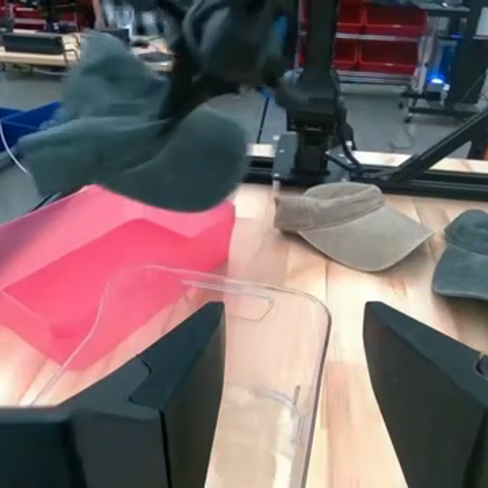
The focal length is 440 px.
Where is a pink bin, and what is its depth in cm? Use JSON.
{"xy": [38, 266], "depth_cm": 51.9}
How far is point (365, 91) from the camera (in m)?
4.572
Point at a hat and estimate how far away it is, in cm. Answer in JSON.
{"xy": [339, 216], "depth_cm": 55.9}
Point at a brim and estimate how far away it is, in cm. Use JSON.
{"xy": [472, 275], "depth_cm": 47.8}
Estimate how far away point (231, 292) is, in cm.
36.0
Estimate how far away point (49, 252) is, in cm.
52.8
